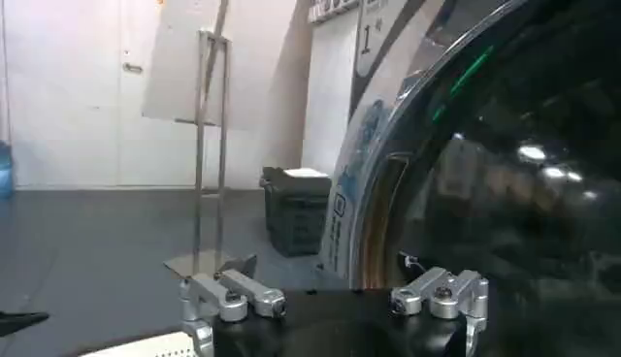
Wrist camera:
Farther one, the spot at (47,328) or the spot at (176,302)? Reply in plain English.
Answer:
The spot at (176,302), it's more distant.
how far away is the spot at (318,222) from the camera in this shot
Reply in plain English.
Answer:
Maybe 1.83 metres.
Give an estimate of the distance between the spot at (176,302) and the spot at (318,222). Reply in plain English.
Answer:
0.85 metres or so.
